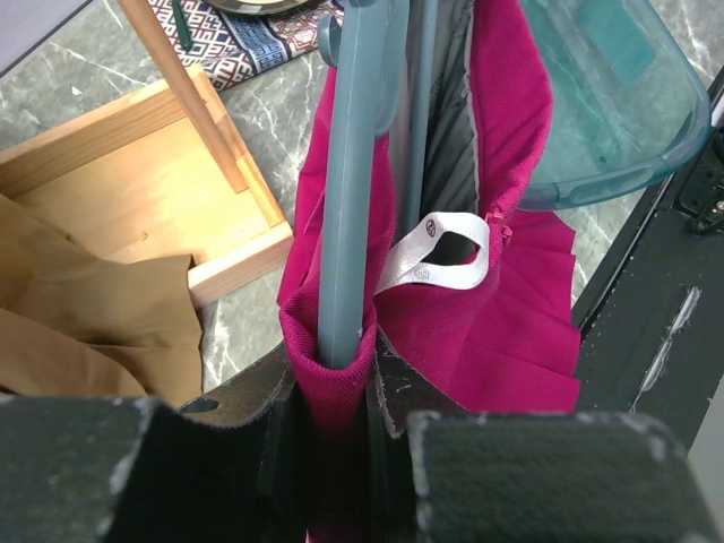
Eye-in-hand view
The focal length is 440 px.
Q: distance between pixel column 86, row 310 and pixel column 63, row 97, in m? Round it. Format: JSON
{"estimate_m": 0.31}

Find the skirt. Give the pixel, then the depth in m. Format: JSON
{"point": [498, 327], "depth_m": 0.41}

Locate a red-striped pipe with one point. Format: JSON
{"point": null}

